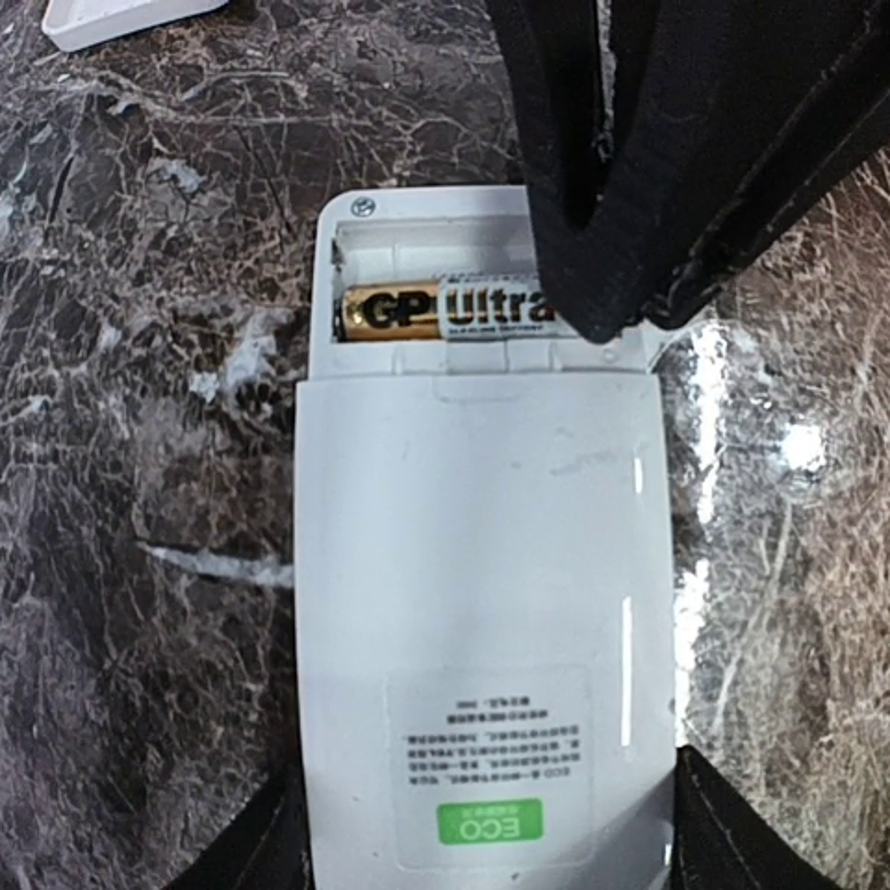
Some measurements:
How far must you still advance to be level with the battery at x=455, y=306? Still 3.2 cm.
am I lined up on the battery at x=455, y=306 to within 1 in no
